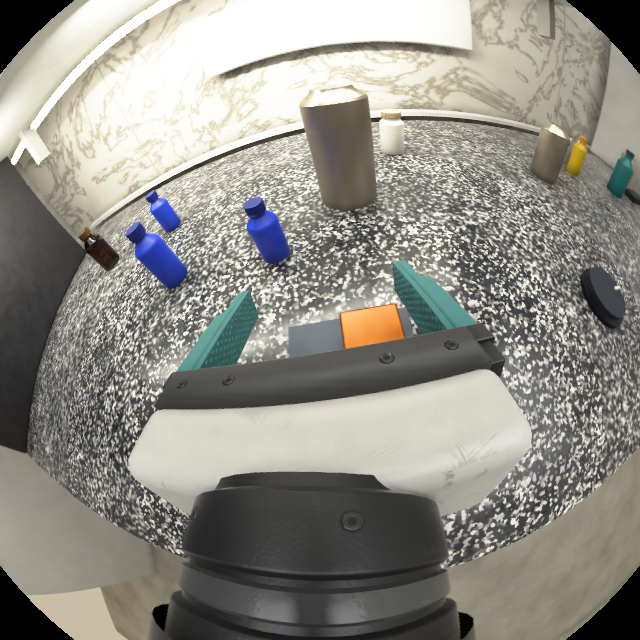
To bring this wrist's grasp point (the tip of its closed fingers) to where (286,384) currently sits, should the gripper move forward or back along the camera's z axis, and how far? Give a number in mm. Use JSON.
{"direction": "back", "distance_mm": 117}

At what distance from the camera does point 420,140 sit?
0.456 m

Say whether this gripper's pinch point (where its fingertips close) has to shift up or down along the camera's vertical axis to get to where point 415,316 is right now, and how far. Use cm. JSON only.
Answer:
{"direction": "down", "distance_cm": 2.1}

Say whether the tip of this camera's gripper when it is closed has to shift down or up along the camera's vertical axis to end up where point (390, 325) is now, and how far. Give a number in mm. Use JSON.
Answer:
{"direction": "down", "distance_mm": 28}

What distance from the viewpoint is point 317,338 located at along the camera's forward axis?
0.766ft

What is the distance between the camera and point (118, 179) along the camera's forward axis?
66.3 centimetres

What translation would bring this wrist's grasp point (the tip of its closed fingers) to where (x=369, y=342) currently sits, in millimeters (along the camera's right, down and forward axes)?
(38, 41, 7)

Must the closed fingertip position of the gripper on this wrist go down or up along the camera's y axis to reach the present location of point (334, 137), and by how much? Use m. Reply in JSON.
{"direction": "up", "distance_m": 0.202}

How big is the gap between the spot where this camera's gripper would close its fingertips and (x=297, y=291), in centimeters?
10.4

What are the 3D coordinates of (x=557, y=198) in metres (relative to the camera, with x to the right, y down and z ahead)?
(0.508, -0.260, 0.292)

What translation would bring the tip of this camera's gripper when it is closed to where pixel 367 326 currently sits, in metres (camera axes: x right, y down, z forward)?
(0.038, 0.029, 0.014)

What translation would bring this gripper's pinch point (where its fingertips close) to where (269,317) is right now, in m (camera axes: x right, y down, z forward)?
(-0.059, 0.020, 0.090)

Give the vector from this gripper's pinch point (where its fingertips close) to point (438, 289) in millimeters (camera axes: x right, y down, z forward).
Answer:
(62, 7, -65)

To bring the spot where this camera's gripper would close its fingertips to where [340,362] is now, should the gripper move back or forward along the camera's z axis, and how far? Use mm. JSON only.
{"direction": "back", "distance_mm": 113}

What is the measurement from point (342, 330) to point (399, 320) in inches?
1.92

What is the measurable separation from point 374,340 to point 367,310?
0.094ft

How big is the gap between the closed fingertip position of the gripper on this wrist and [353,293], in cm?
9.1

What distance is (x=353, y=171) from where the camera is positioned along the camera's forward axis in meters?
0.285

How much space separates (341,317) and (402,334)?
5.4 cm

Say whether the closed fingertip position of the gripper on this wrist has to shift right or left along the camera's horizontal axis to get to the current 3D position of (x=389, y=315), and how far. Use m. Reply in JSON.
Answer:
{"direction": "right", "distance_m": 0.057}
